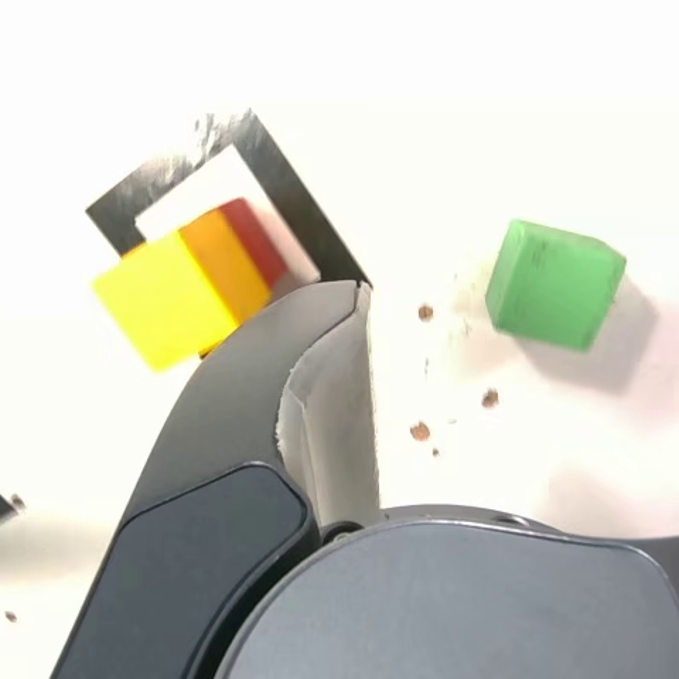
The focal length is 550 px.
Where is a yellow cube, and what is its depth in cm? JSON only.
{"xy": [184, 289], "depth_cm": 18.4}
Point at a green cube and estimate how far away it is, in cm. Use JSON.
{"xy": [555, 282], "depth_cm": 21.1}
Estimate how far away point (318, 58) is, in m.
0.23
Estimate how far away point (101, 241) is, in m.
0.27
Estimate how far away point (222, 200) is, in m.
0.25
